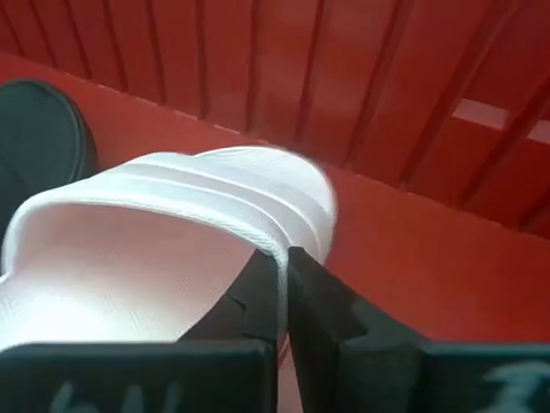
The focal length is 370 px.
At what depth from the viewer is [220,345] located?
35 millimetres

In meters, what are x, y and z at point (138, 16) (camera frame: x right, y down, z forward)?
(-0.082, -0.113, 0.215)

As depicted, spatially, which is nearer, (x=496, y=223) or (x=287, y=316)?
(x=287, y=316)

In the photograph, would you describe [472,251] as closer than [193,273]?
No

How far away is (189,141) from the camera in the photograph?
24.5 centimetres

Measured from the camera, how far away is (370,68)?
0.629 feet

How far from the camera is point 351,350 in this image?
0.192 ft

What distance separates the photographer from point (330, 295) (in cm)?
7.6

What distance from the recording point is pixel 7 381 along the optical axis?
0.105 feet

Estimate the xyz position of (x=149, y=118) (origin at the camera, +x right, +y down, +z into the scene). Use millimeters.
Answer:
(-88, -61, 254)

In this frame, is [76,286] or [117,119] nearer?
[76,286]

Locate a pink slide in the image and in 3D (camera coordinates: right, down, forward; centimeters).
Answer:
(152,275), at (-4.7, 2.7, 14.0)

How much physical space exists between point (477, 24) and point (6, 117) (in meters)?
0.236

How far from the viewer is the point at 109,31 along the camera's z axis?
228 millimetres

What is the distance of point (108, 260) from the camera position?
0.139m

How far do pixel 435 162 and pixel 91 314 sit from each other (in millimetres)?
191

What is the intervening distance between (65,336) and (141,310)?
0.088ft

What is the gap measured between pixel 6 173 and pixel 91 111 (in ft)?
0.332
